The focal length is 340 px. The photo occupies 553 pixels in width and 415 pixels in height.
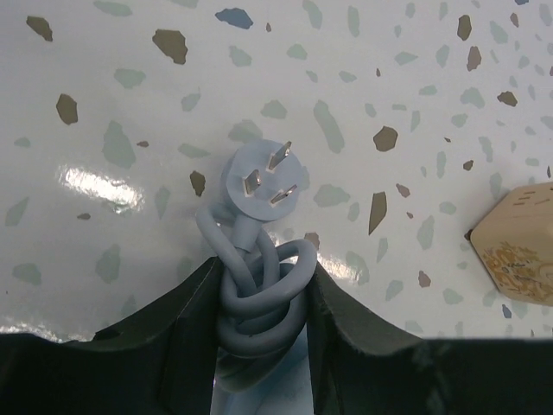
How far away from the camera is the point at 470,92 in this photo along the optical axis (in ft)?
0.762

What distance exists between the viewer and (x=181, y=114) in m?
0.166

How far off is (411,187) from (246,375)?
0.146 m

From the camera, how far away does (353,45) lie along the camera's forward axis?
203 millimetres

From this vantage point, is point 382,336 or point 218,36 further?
point 218,36

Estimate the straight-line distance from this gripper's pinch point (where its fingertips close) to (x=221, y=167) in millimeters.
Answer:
56

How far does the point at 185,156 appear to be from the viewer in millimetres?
165

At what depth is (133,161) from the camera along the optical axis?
6.19 inches

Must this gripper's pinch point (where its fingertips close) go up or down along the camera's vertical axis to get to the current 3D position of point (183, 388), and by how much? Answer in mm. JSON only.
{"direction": "down", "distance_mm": 19}

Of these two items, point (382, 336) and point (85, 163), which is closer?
point (382, 336)

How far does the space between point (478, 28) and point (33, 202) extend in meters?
0.296

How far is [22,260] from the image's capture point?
139 mm

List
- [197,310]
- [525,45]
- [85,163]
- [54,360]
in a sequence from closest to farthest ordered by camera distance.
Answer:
[54,360] < [197,310] < [85,163] < [525,45]

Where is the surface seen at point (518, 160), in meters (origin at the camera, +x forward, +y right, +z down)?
(0.242, 0.172, -0.036)

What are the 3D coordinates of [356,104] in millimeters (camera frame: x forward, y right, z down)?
(200, 44, -63)

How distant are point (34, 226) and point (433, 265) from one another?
21.3 centimetres

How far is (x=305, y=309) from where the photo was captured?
120 mm

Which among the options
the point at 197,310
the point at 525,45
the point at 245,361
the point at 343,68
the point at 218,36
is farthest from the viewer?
the point at 525,45

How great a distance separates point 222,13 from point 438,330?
222 millimetres

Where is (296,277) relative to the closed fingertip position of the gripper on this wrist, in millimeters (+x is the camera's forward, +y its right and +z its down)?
(-31, 13, -1)

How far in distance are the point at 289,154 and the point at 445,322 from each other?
0.148 metres

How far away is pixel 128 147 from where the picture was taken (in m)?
0.157

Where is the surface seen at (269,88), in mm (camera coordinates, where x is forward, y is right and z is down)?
(183, -7, -66)

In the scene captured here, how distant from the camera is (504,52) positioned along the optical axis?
24.7cm

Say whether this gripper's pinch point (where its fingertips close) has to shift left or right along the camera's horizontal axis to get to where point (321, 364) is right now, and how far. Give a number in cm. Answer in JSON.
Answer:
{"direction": "right", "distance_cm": 1.8}

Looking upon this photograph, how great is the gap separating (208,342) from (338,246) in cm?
10.0

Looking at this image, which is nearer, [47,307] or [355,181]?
[47,307]
